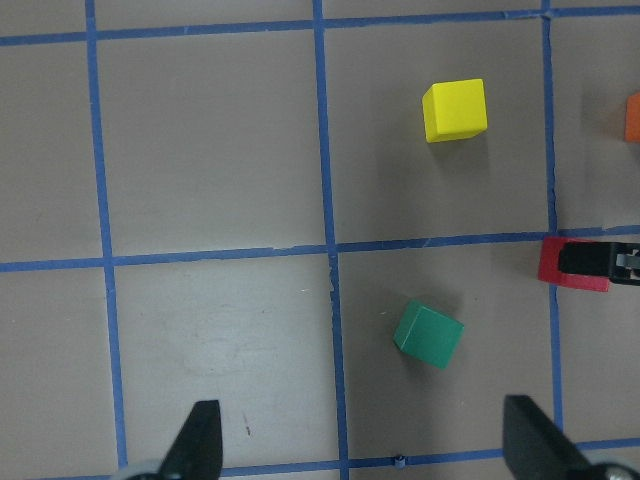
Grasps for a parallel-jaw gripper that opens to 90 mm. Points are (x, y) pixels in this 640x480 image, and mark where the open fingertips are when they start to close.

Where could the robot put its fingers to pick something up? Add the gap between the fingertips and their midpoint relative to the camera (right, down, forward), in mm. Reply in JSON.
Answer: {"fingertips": [[409, 115], [491, 115]], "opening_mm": 86, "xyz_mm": [132, -130, 478]}

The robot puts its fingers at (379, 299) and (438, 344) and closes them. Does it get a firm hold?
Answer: No

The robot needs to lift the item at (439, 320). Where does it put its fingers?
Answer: [[387, 314], [458, 355]]

